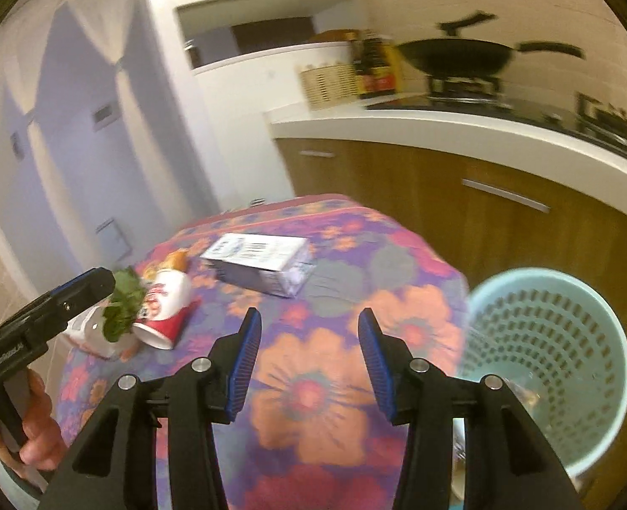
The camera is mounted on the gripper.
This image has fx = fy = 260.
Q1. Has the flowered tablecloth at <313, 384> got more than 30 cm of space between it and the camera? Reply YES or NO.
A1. NO.

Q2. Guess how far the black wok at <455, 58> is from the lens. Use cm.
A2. Around 38.1 cm.

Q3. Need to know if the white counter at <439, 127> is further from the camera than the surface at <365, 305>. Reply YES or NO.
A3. YES.

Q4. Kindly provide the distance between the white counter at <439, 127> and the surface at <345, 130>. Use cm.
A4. Around 22.9 cm.

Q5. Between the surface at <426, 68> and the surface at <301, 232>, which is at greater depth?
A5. The surface at <426, 68>.

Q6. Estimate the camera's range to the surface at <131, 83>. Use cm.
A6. Around 64.9 cm.

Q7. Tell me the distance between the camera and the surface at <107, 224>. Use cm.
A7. Around 156.2 cm.

